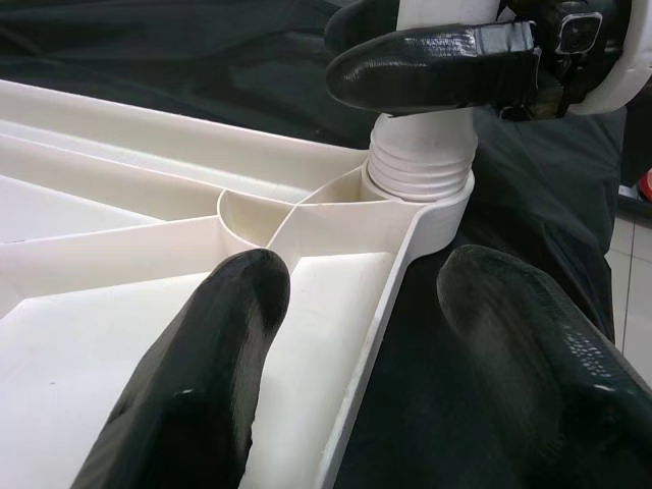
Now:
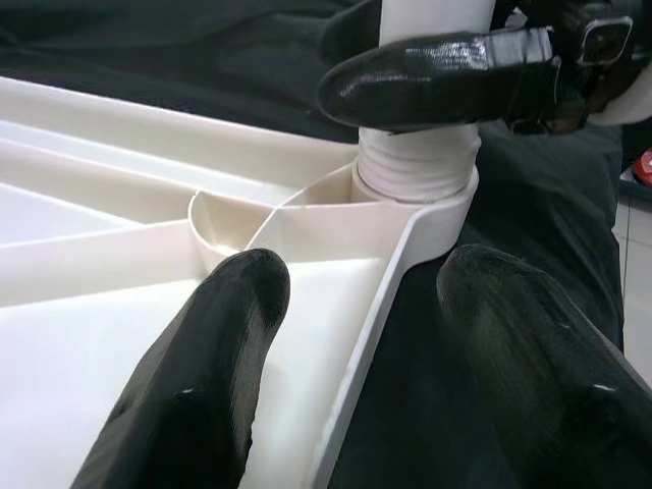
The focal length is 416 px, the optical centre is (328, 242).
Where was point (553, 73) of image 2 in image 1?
moved
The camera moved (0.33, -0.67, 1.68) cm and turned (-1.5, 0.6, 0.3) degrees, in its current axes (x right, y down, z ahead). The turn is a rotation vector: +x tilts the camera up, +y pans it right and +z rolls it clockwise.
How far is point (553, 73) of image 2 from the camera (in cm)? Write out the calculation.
Match in image 1: it moved, so can't triangulate
Estimated depth ≈ 11.2 cm
